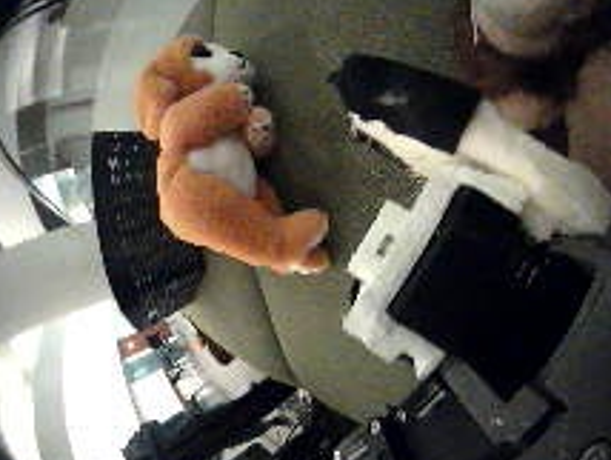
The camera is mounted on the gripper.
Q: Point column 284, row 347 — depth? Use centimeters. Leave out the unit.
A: 25
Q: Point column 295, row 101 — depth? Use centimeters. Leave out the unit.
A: 14
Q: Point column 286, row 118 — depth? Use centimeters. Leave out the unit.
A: 15
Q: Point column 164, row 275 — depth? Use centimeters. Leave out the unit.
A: 28
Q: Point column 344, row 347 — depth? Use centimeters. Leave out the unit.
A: 17
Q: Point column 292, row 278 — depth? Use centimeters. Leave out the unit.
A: 20
